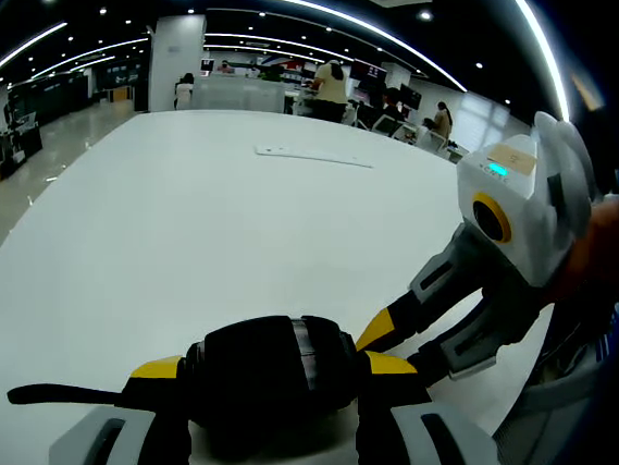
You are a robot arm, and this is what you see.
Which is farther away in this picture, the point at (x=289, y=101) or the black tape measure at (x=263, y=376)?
the point at (x=289, y=101)
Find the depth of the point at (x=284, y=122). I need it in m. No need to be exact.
0.80 meters
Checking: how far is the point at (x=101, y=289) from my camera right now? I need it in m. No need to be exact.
0.14 meters
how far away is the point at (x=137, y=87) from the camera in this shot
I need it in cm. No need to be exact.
361 centimeters
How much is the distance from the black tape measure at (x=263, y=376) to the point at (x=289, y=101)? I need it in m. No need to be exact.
3.85 meters
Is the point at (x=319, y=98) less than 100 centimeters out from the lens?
no
